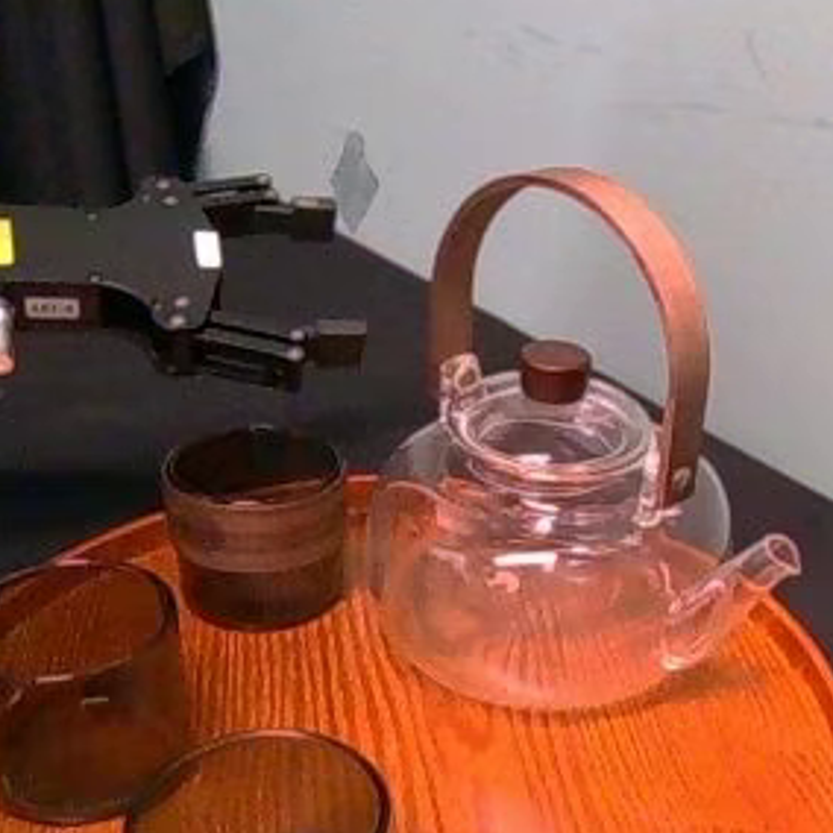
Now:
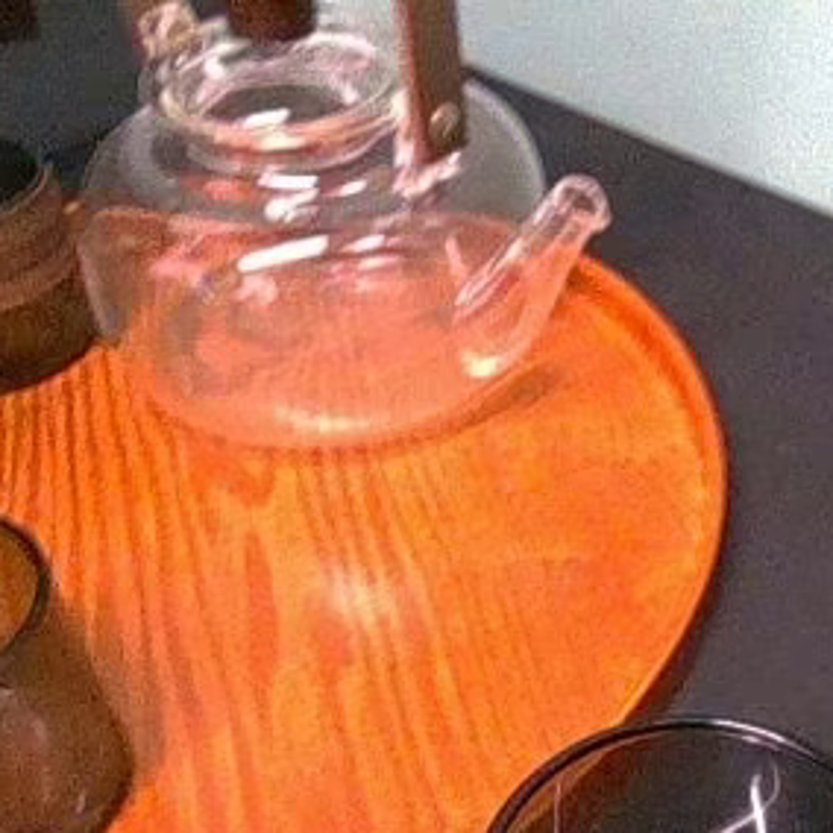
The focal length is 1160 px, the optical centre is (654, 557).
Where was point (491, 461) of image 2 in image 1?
[668, 739]
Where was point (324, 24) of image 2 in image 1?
[590, 393]
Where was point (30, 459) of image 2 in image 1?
[295, 688]
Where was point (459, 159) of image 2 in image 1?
[682, 505]
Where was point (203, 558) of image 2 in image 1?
[438, 790]
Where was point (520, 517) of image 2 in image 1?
[693, 788]
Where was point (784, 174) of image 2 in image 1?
out of view
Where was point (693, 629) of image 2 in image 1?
out of view
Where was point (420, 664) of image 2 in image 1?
out of view
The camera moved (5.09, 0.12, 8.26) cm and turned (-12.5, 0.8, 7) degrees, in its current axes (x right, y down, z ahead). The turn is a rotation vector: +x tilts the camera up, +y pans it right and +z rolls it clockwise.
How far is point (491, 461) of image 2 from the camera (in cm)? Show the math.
Match in image 1: (668, 739)
Lens distortion: small
With the camera's turn undone = (668, 739) rotated by (12.5, -0.8, -7) degrees = (658, 483)
Disparity in x = 658 − 491 = 167 px
Pixels from centre = 658 − 654 = 4 px
Depth = (focal length × move right − pixels from centre × move ahead) ÷ disparity = (1160 × 5.09 − 4 × 8.26) ÷ 167 = (5904.4 − 33.04) ÷ 167 = 5871.36 ÷ 167 = 35.2 cm
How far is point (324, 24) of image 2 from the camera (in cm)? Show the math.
Match in image 1: (590, 393)
Lens distortion: small
With the camera's turn undone = (590, 393) rotated by (12.5, -0.8, -7) degrees = (533, 133)
Disparity in x = 533 − 324 = 209 px
Pixels from centre = 533 − 654 = -121 px
Depth = (focal length × move right − pixels from centre × move ahead) ÷ disparity = (1160 × 5.09 − (-121) × 8.26) ÷ 209 = (5904.4 − (-999.46)) ÷ 209 = 6903.86 ÷ 209 = 33.0 cm
